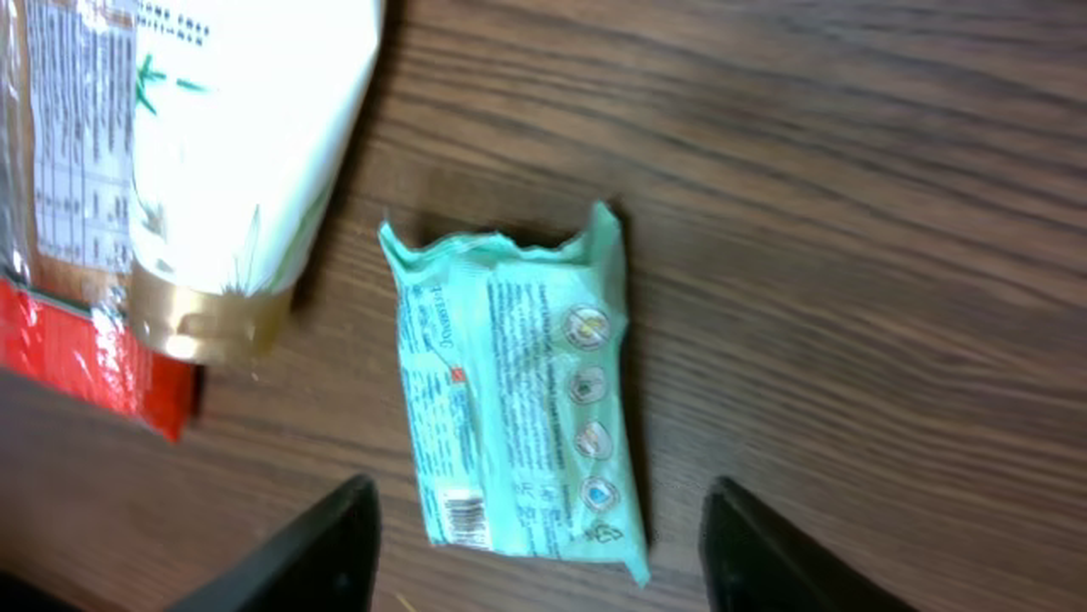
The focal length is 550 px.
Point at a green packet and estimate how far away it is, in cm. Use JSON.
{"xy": [512, 322], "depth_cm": 15.5}
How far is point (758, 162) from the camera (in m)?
0.151
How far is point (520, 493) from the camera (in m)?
0.176
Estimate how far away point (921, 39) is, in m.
0.133
